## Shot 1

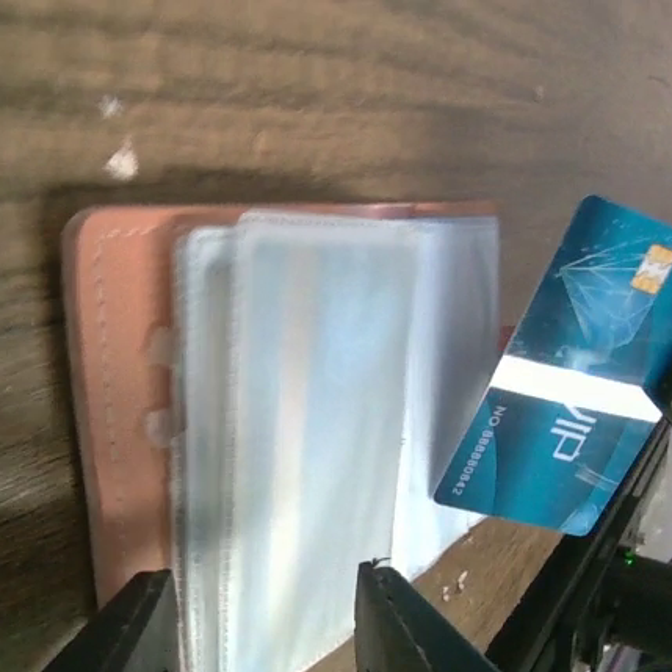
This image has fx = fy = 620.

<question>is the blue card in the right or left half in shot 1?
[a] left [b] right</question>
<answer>b</answer>
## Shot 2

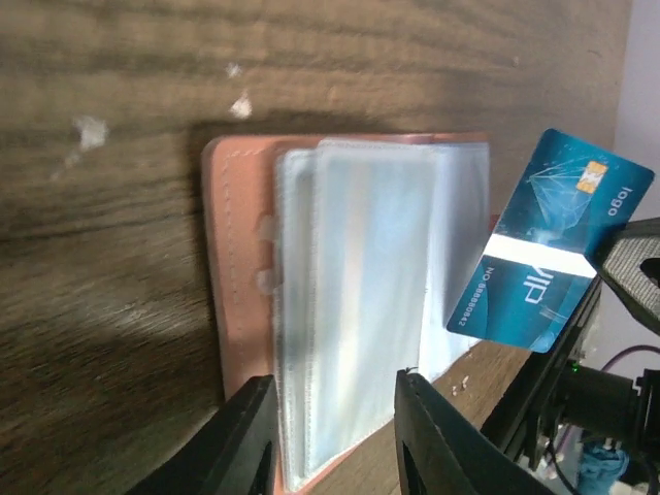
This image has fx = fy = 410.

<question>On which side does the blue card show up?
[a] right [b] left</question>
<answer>a</answer>
